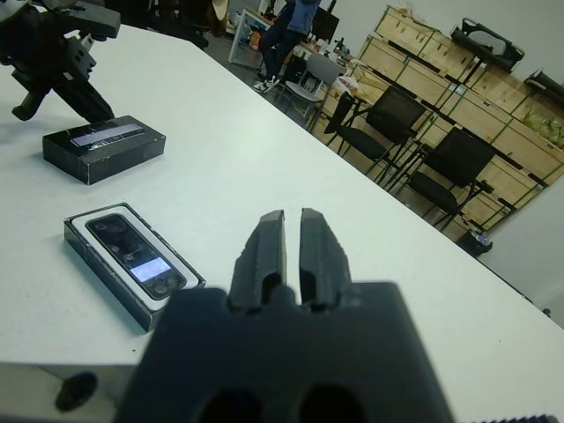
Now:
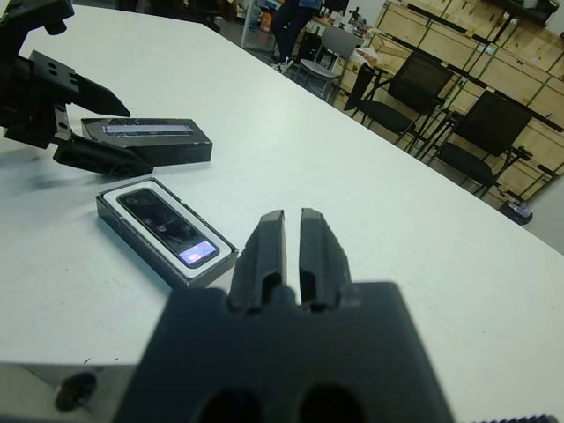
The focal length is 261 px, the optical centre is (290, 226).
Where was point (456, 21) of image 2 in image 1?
[431, 61]
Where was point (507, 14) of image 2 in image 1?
[477, 58]
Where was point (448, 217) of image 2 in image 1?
[410, 249]
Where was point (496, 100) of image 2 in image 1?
[463, 137]
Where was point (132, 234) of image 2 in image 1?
[98, 262]
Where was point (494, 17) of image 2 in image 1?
[466, 60]
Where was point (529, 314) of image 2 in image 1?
[477, 346]
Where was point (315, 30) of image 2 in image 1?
[301, 54]
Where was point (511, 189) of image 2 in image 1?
[474, 219]
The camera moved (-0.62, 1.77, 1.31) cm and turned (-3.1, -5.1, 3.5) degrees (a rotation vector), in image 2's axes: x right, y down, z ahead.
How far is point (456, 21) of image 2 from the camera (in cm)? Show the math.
In image 1: (431, 61)
Lens distortion: small
Without the rotation = (431, 61) rotated by (3.1, 5.1, -3.5) degrees = (457, 21)
Shift in x = 457 − 456 = 1 px, too small to triangulate
Depth by eye ≈ 226.1 cm
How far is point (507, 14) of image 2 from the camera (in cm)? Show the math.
In image 1: (477, 58)
Lens distortion: too large to triangulate
Depth by eye ≈ 200.5 cm
